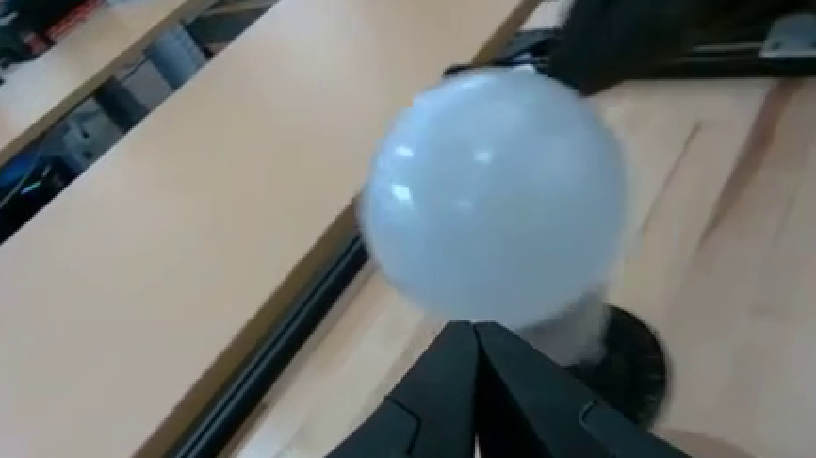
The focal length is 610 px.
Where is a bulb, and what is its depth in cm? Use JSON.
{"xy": [494, 191], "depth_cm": 12.6}
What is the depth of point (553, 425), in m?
0.067
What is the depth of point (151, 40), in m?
1.634
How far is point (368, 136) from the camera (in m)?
0.784
